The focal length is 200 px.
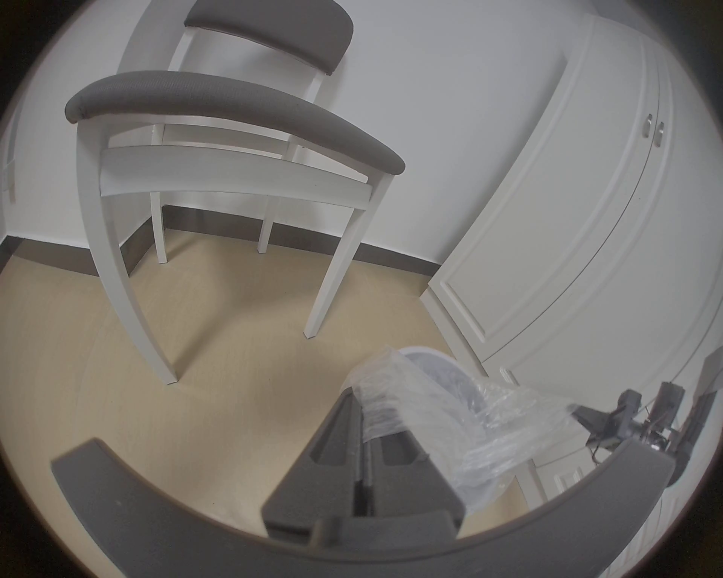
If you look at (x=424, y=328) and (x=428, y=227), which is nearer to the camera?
(x=424, y=328)

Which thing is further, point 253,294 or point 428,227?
point 428,227

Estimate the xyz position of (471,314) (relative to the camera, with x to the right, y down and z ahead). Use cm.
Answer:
(39.4, 8.9, 63.8)

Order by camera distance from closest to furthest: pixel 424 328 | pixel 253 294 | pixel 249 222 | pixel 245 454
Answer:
pixel 245 454, pixel 253 294, pixel 249 222, pixel 424 328

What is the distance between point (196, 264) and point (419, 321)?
2.656ft

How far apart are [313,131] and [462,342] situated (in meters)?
0.748

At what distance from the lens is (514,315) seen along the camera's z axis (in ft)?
1.635

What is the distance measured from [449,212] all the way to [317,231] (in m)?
0.627

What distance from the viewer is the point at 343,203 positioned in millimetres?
253

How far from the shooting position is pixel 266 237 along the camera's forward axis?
0.614 meters

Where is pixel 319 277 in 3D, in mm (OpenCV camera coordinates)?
(-150, -43, 689)

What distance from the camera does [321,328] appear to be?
52.9 cm

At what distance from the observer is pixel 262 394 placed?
0.333 metres

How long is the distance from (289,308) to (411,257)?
69.6 cm

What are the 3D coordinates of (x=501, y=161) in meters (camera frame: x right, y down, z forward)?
(0.666, -0.610, 0.693)

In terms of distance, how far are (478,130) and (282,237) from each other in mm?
907

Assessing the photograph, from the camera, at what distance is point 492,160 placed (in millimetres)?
684

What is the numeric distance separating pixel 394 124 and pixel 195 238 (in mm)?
784

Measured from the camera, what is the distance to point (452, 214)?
0.864 metres

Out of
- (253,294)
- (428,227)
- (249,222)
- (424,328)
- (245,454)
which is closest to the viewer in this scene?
(245,454)

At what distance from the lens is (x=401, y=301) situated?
81.0cm

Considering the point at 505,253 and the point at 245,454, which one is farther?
the point at 505,253

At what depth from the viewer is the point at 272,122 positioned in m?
0.113
